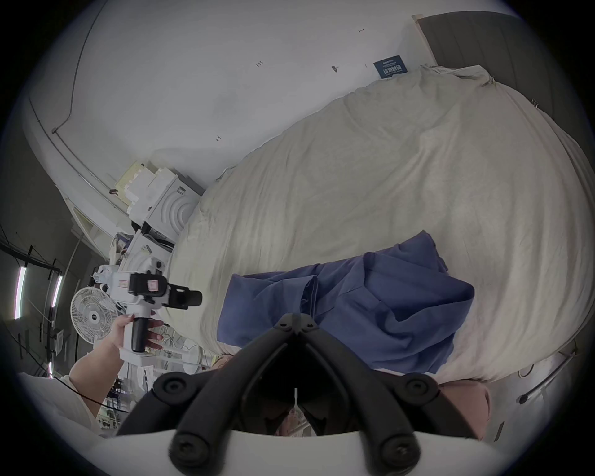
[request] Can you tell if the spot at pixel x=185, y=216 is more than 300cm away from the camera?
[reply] No.
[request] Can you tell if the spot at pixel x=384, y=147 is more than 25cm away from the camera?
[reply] Yes.
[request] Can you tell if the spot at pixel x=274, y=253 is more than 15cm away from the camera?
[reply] Yes.
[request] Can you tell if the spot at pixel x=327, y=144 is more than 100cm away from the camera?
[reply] No.
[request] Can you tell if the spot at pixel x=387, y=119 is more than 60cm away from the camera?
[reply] No.
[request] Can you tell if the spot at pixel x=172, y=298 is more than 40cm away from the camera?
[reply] No.
